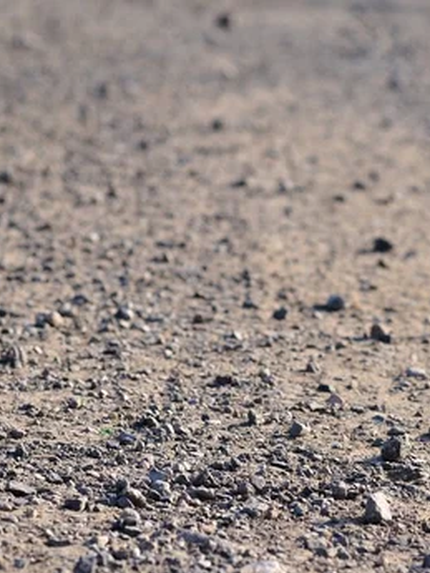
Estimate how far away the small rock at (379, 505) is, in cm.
520.7
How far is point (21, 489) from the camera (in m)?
5.125
